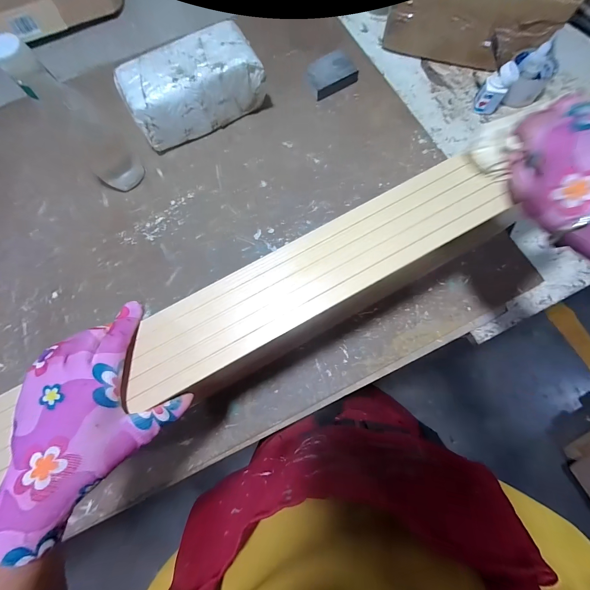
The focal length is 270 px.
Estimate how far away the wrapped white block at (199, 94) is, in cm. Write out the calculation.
Edges: (131, 115), (258, 57)
Actual size ≈ 25.9 cm
Size in pixels = sqrt((258 - 131)^2 + (115 - 57)^2) = 140 px
Distance = focal length * actual size / size in pixels = 270 * 25.9 / 140 = 50.0 cm
